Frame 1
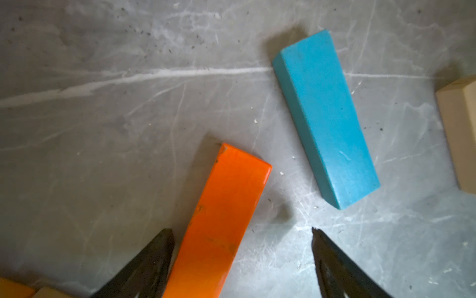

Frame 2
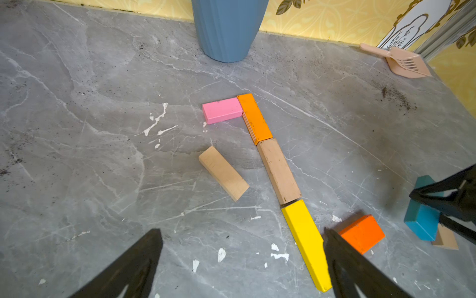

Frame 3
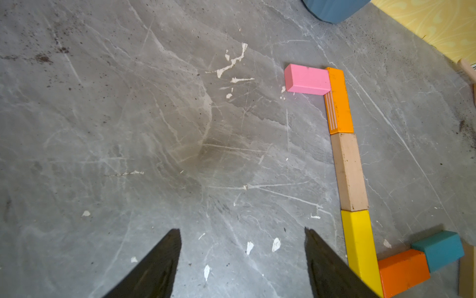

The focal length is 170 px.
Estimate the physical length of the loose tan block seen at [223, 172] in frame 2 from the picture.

approximately 75 millimeters

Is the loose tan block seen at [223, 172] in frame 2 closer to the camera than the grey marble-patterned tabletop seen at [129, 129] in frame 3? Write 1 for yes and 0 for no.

0

